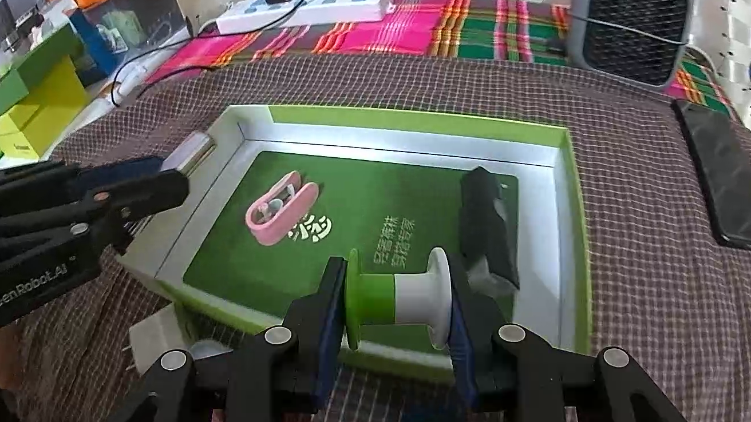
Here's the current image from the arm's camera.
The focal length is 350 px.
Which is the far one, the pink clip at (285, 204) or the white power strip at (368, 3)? My answer is the white power strip.
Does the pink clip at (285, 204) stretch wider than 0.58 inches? yes
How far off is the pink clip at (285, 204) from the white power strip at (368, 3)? Around 28.6 centimetres.
